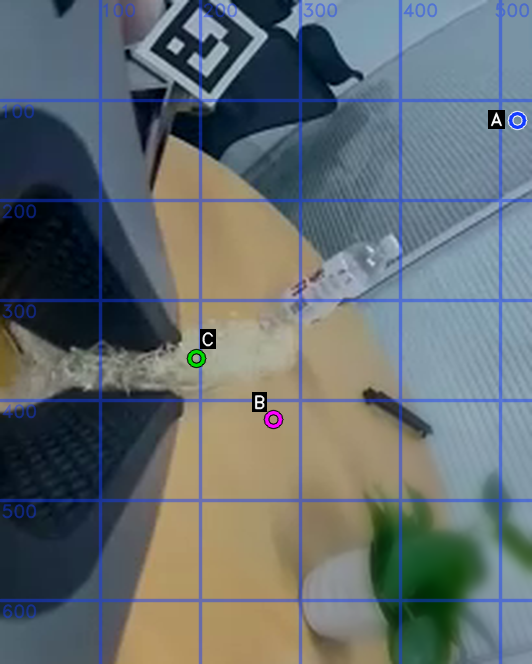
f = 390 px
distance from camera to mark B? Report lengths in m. around 0.488 m
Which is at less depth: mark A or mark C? mark C
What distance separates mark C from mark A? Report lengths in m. around 1.429 m
